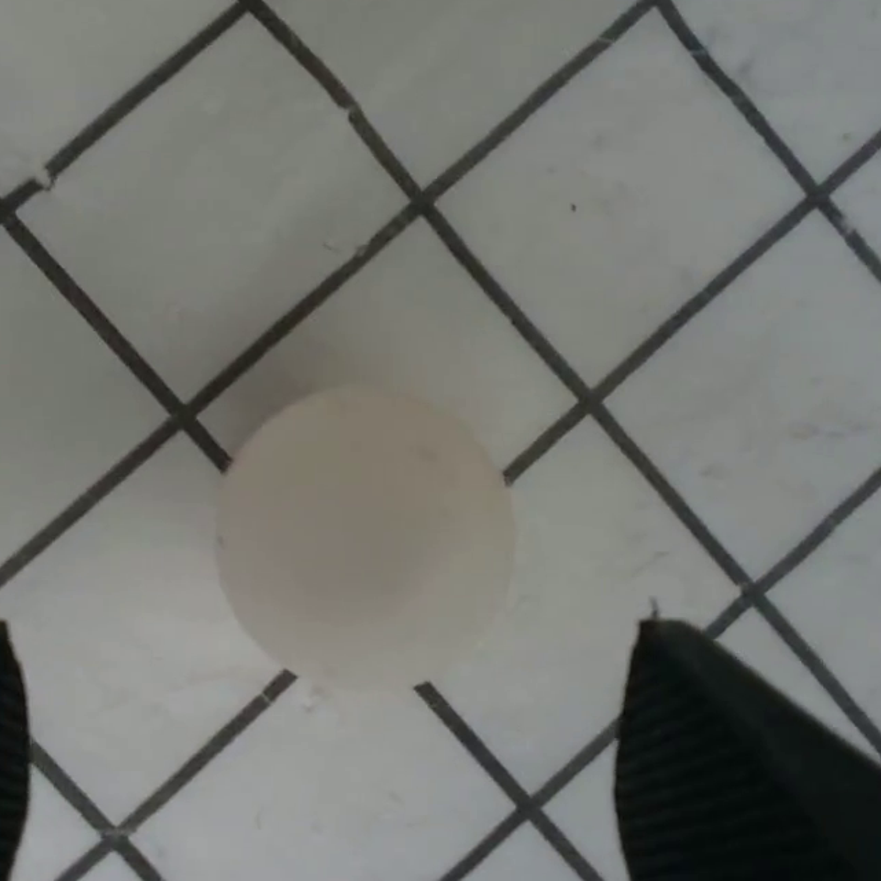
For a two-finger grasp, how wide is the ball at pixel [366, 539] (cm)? 4 centimetres
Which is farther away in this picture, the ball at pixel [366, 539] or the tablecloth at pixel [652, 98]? The tablecloth
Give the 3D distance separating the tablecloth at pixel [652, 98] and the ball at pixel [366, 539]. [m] 0.09 metres
